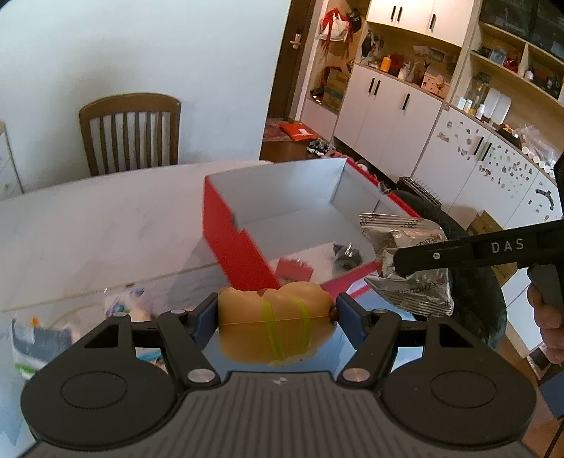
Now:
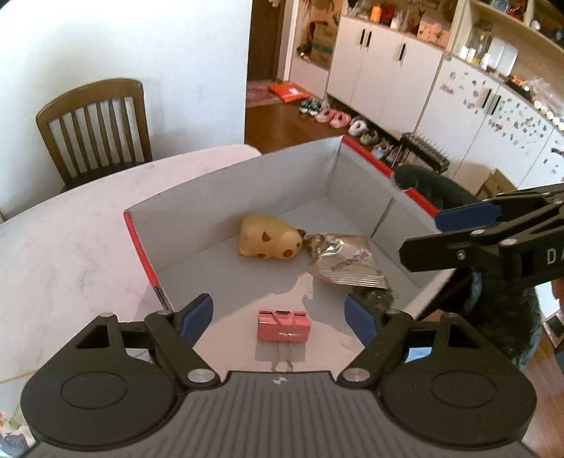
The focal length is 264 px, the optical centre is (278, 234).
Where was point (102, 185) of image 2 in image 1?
[157, 172]
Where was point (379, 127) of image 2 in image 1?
[379, 171]
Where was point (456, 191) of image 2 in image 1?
[433, 211]
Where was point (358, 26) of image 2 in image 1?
[368, 74]
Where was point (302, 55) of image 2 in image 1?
[315, 97]
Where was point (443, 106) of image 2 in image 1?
[439, 153]
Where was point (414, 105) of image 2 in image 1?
[412, 151]
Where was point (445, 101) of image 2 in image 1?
[440, 149]
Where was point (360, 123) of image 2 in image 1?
[361, 166]
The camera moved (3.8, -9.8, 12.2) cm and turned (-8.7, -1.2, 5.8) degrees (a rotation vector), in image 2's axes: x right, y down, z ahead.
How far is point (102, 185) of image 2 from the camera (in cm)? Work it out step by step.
Match in image 1: (157, 172)
Lens distortion: too large to triangulate
Depth ≈ 37.6 cm
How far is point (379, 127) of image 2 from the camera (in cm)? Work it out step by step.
Match in image 1: (379, 171)
Lens distortion: too large to triangulate
Depth ≈ 191.0 cm
